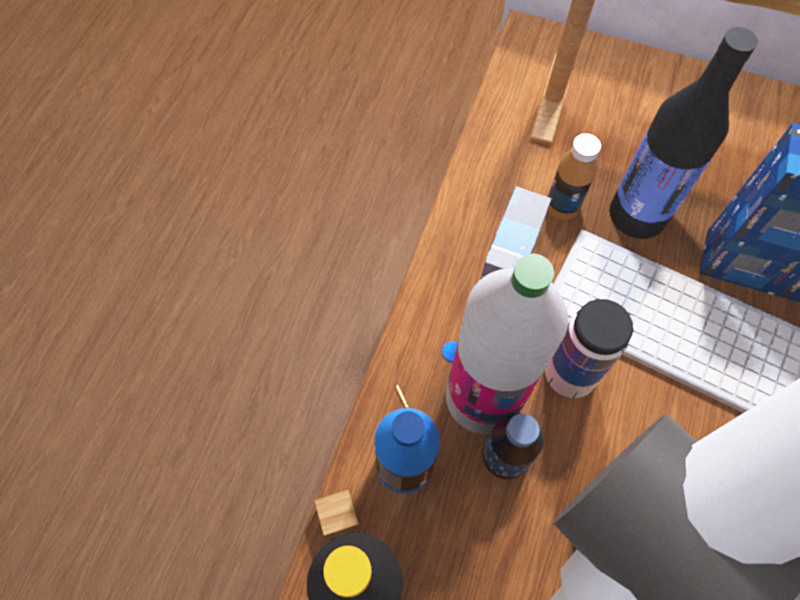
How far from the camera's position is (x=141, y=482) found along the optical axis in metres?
1.536

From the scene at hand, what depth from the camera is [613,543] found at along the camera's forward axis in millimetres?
430

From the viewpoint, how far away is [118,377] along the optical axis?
5.369 ft

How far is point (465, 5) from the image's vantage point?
2.156 m

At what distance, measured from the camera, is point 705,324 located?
33.50 inches

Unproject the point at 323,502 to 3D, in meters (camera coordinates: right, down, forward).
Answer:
(-0.079, 0.208, 0.734)

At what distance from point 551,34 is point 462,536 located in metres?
0.734

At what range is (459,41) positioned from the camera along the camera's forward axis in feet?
6.869

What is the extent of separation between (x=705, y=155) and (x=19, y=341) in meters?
1.538

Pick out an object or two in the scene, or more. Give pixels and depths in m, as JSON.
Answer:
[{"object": "bottle", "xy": [406, 450], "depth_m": 0.661}, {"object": "cube", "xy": [336, 514], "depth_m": 0.729}]

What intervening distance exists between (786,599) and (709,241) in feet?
1.901

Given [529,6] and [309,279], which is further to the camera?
[309,279]

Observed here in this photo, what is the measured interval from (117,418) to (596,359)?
1.230m

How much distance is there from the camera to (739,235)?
80.6 cm

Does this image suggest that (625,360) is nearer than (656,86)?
Yes

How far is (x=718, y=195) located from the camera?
0.947m

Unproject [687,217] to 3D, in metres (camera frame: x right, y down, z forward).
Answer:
(0.375, -0.108, 0.931)

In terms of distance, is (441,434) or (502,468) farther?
(441,434)
